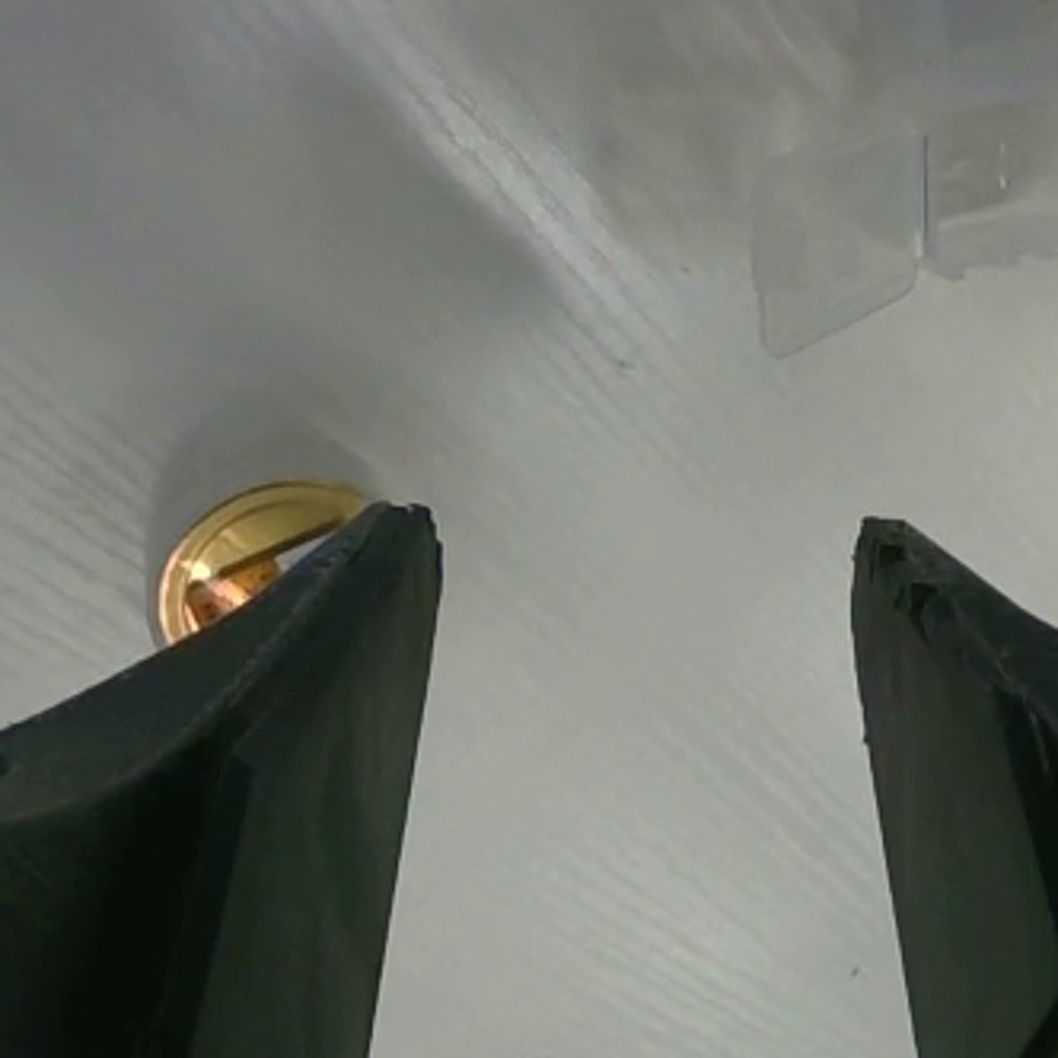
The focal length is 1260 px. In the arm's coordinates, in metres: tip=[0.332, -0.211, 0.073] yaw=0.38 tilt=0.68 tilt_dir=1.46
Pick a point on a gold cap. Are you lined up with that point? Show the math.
Gold cap: pixel (234, 549)
Spot straight below the gripper: (512, 402)
Gap right in the picture ≈ -0.045 m
Gap up in the picture ≈ -0.015 m
Picture right, in the arm's axes = (cos(yaw), sin(yaw)) = (cos(0.38), sin(0.38)) = (0.929, 0.371)
Picture up, in the arm's axes = (-sin(yaw), cos(yaw)) = (-0.371, 0.929)
Move = gap right × picture right + gap up × picture up = -0.045 × (0.929, 0.371) + (-0.015) × (-0.371, 0.929) = (-0.036, -0.031) m
New position = tip + move = (0.332, -0.211) + (-0.036, -0.031) = (0.296, -0.242) m
Distance to move = √((-0.036)² + (-0.031)²) = 0.048 m
Lined up (within 0.02 m)? 0.048 ≥ 0.02, so no
